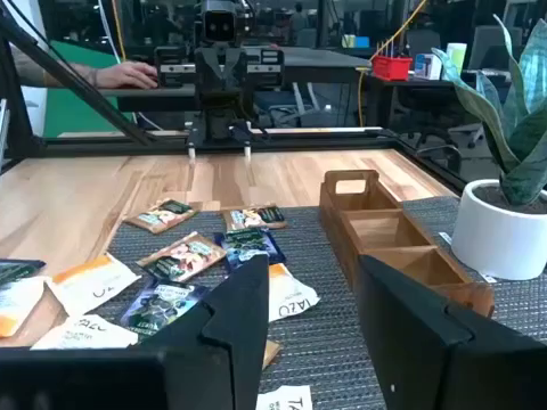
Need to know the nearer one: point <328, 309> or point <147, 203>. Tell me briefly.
Looks like point <328, 309>.
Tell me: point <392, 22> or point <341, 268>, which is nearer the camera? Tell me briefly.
Pretty sure it's point <341, 268>.
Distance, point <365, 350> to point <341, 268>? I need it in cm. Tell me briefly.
Around 10.5 cm, point to point.
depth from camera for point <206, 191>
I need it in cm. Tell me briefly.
The camera is 56.5 cm from point <206, 191>.
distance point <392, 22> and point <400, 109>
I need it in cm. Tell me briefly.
That's roughly 110.8 cm.
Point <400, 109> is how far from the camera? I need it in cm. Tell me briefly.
210.0 cm from the camera.
